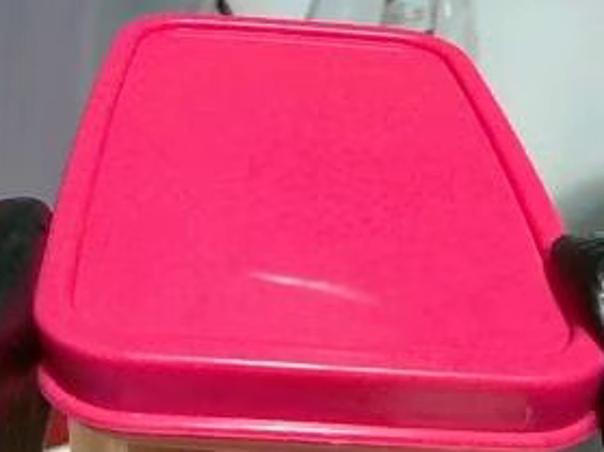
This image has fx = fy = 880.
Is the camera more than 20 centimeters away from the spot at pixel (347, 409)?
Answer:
no
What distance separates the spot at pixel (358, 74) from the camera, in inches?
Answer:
about 5.4 inches
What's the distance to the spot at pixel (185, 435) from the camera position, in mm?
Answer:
about 79 millimeters
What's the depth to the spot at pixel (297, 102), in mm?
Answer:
about 127 millimeters
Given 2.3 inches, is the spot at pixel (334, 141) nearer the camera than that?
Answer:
no
